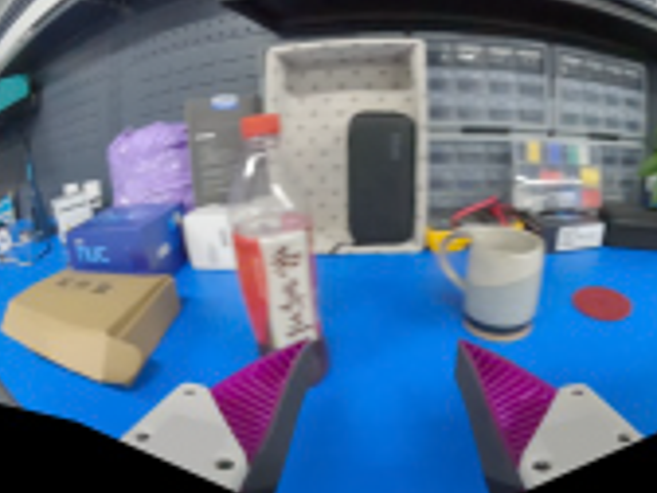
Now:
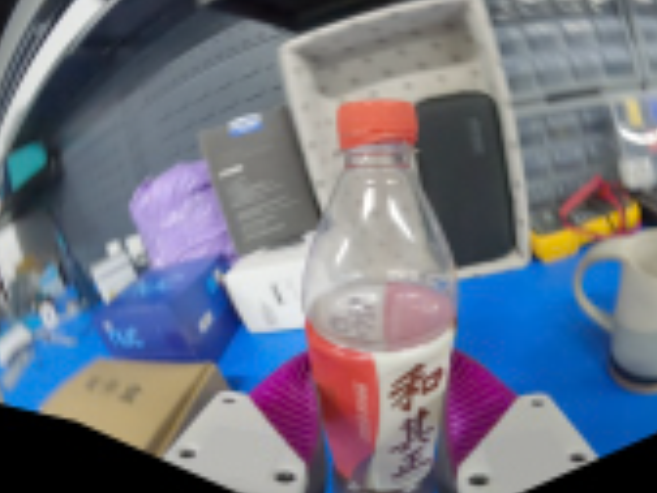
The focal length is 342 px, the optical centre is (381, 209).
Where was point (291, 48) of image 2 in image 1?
[274, 53]
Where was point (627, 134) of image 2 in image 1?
[523, 168]
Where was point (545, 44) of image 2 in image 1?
[471, 87]
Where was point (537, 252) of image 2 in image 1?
[429, 243]
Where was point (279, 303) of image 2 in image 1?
[224, 245]
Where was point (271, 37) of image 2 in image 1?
[257, 32]
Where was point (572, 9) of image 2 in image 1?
[502, 63]
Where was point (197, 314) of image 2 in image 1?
[157, 243]
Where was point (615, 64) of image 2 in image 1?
[529, 112]
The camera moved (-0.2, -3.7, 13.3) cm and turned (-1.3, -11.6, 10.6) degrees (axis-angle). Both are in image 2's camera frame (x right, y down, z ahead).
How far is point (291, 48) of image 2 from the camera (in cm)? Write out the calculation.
Match in image 1: (274, 53)
Lens distortion: too large to triangulate
Depth by eye ≈ 37.7 cm
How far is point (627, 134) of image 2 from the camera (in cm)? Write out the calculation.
Match in image 1: (523, 168)
Lens distortion: too large to triangulate
Depth by eye ≈ 38.3 cm
